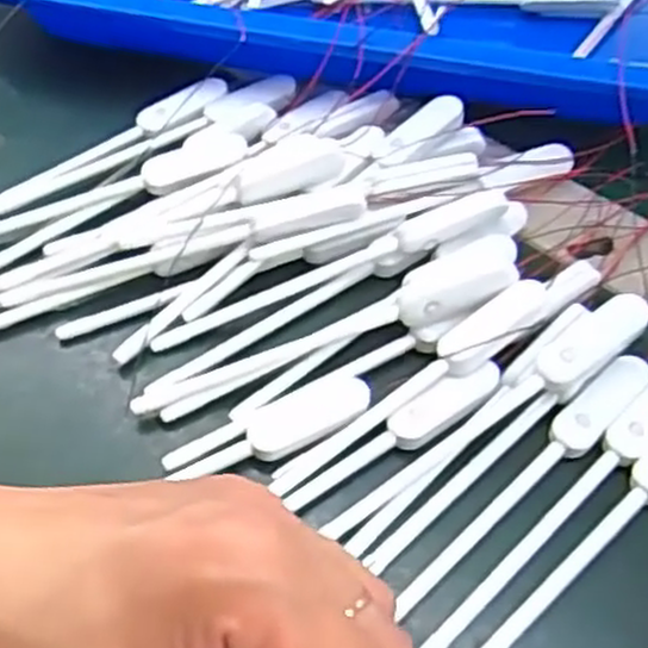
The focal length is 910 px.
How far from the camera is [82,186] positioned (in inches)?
15.01

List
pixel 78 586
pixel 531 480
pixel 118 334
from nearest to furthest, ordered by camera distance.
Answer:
pixel 78 586 → pixel 531 480 → pixel 118 334

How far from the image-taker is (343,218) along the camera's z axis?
35.2cm

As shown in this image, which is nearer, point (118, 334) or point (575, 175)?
point (118, 334)

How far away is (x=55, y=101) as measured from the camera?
42.4 cm

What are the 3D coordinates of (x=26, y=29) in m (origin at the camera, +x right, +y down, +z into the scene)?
(-0.147, -0.146, 0.444)

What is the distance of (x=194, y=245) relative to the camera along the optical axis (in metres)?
0.353

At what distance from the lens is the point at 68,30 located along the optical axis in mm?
434

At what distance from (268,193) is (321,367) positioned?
0.074m

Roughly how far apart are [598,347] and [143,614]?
19.0cm

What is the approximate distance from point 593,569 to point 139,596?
16.5 cm

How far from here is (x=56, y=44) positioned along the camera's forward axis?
444 mm

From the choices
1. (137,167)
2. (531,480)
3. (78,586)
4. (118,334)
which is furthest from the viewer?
(137,167)

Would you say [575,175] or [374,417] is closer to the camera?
[374,417]

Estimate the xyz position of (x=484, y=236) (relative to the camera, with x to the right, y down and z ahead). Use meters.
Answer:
(0.061, -0.034, 0.353)

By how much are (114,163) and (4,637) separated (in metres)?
0.240

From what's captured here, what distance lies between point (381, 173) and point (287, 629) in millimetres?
213

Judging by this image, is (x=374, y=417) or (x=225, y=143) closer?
(x=374, y=417)

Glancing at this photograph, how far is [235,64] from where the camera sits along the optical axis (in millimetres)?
418

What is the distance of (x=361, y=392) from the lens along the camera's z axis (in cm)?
32.6

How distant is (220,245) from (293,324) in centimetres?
4.3

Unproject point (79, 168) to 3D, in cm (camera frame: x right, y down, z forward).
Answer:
(-10.5, -6.7, 38.7)

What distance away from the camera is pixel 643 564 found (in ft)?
0.979
